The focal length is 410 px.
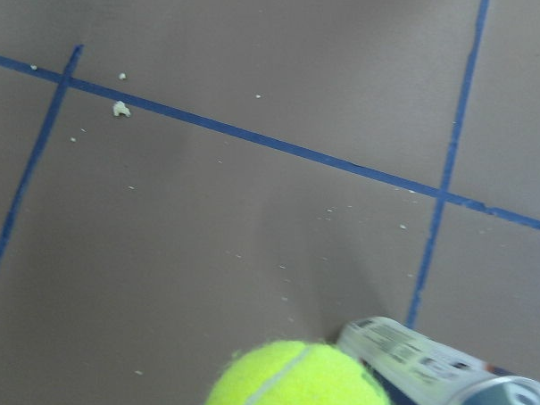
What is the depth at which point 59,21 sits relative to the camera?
0.409 metres

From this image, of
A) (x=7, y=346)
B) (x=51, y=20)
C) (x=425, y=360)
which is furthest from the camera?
(x=51, y=20)

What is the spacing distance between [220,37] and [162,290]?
0.261 metres

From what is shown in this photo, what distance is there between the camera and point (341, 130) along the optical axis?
1.422 feet

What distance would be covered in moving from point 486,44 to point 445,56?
5.1 centimetres

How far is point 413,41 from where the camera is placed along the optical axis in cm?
45.1

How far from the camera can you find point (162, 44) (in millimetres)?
419

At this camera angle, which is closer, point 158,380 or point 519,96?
point 158,380

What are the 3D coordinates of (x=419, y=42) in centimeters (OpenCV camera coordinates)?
(16.3, -17.5, 45.2)

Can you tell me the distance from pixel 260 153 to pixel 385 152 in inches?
5.18

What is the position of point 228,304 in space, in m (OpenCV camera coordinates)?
(-0.040, 0.101, 0.408)

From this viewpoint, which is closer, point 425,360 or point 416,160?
point 425,360

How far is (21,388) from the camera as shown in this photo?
375 millimetres

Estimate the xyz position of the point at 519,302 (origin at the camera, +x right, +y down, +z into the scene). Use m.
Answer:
(0.265, 0.107, 0.443)

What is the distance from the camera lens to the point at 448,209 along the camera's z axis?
0.437 m

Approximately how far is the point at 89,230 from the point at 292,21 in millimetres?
296

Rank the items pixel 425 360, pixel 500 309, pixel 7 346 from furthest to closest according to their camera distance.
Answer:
pixel 500 309
pixel 7 346
pixel 425 360

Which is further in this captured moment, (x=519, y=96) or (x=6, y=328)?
(x=519, y=96)

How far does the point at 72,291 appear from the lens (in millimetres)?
392

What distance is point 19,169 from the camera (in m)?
0.393

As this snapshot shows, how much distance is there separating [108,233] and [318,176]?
216 millimetres

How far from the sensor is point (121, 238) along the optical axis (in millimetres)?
401

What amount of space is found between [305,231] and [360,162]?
0.301 ft
